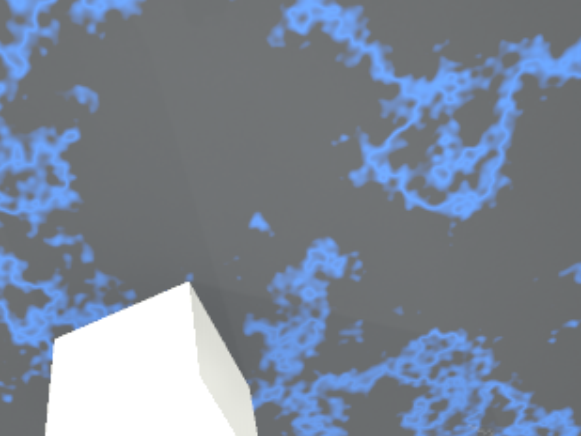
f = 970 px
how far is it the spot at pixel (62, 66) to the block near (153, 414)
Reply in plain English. In the real scene, the spot at pixel (62, 66) and the block near (153, 414) are separated by 5.4 centimetres, point to point.
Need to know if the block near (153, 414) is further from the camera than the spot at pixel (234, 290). nope
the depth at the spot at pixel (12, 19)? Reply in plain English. The spot at pixel (12, 19) sits 13.9 centimetres from the camera.
